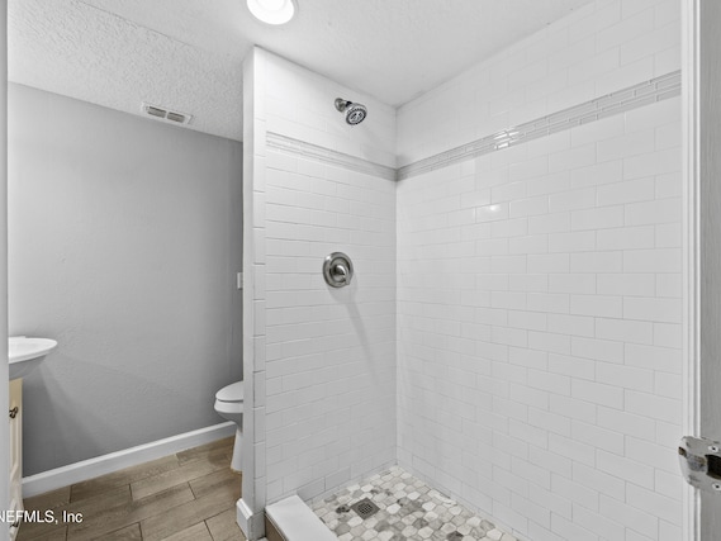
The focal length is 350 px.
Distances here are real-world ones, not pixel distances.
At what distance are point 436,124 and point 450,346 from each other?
1.22m

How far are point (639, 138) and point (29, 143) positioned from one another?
287cm

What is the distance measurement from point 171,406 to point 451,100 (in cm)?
258

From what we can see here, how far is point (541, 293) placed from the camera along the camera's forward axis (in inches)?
59.7

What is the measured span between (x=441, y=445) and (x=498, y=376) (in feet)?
1.79

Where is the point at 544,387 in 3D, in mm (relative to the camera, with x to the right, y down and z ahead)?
(777, 496, 1507)

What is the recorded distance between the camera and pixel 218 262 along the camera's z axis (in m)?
2.54

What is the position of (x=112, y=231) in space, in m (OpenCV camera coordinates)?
(-1.54, -0.24, 2.11)

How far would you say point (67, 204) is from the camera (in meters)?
1.95

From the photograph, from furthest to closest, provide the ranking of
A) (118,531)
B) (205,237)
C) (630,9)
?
1. (205,237)
2. (118,531)
3. (630,9)

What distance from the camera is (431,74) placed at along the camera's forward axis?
187cm

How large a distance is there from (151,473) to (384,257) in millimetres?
1905

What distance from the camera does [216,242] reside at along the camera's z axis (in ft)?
8.31

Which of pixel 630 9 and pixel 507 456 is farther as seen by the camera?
pixel 507 456

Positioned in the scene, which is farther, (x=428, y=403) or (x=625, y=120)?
(x=428, y=403)

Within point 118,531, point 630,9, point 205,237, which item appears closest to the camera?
point 630,9

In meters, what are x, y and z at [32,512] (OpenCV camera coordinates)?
(-1.63, 1.20, 1.68)

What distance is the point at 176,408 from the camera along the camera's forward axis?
2.33 m

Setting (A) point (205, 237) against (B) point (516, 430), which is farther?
(A) point (205, 237)

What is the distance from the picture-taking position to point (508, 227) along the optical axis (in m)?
1.63

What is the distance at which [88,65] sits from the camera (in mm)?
1708

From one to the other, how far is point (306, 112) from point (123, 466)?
235cm

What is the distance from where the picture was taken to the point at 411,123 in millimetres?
2119
